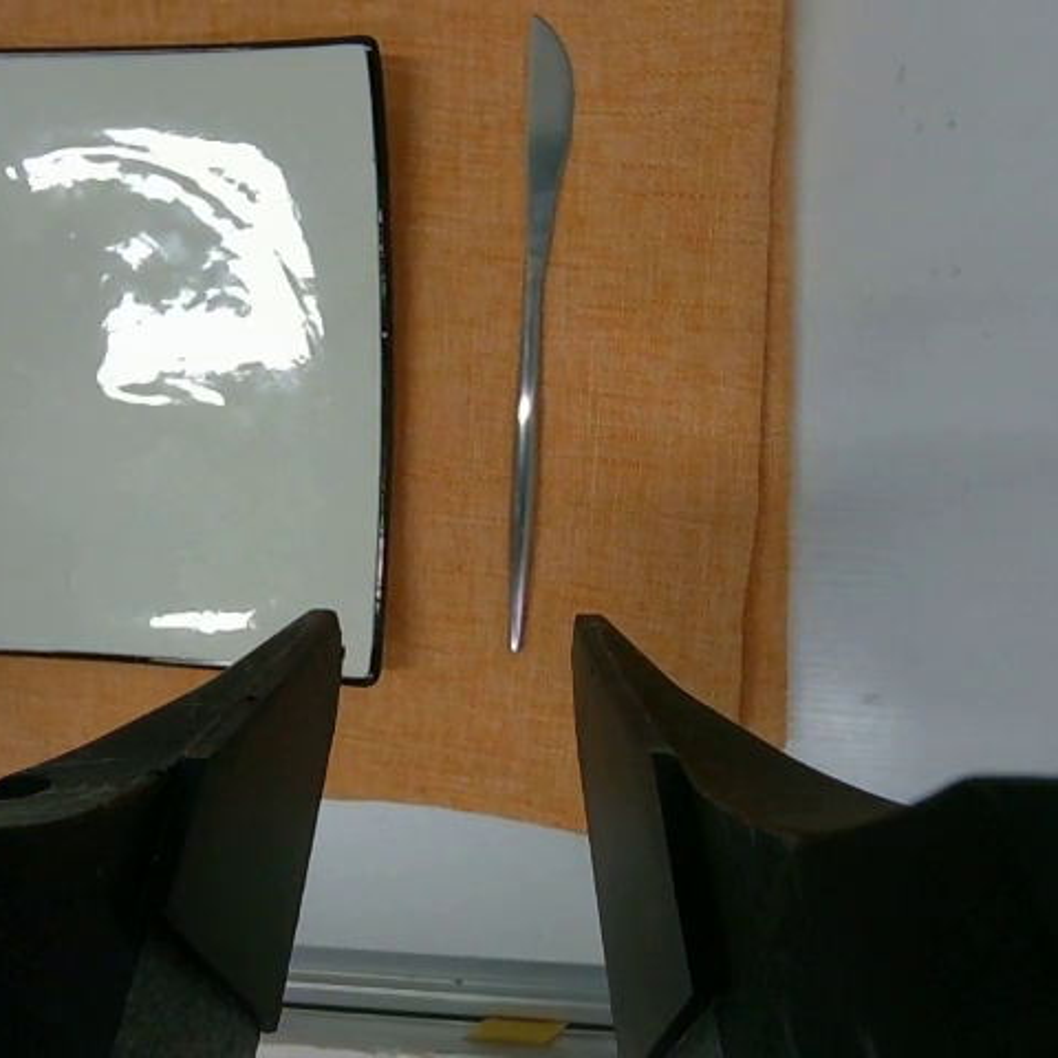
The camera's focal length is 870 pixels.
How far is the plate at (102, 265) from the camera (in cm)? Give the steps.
True span: about 21.0 cm
Opposite edges: (73, 52), (90, 654)
Span in the image = sqrt((90 - 73)^2 + (654 - 52)^2) = 602 px
Distance = focal length * true span / span in the image = 870 * 21.0 / 602 = 30.3 cm
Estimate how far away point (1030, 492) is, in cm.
29.5
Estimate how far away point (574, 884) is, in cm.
34.0
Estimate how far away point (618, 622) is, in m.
0.310
